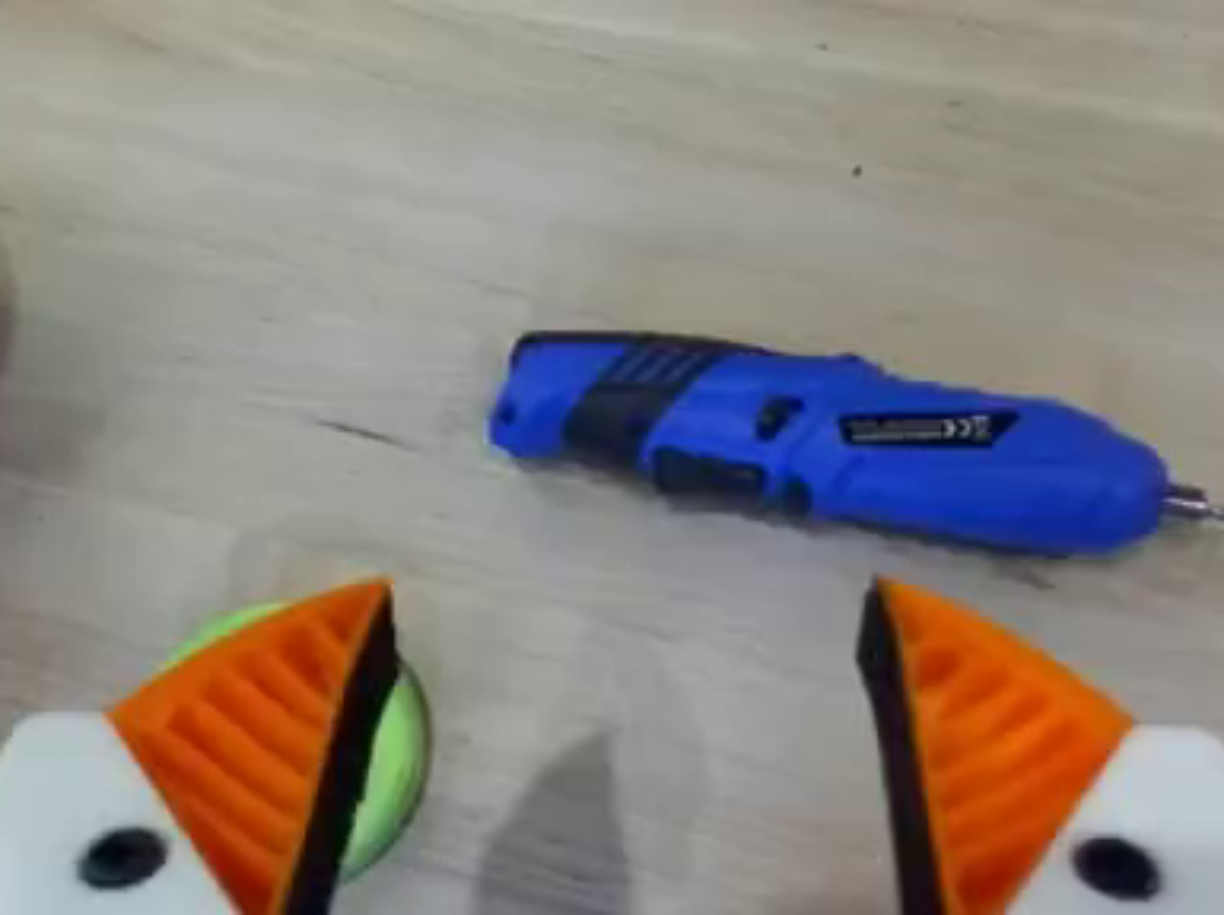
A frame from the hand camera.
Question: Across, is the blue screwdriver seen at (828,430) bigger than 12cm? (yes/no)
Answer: No.

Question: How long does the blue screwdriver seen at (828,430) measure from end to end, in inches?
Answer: My estimate is 8.8in.

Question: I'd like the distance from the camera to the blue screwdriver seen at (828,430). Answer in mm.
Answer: 349mm or so.

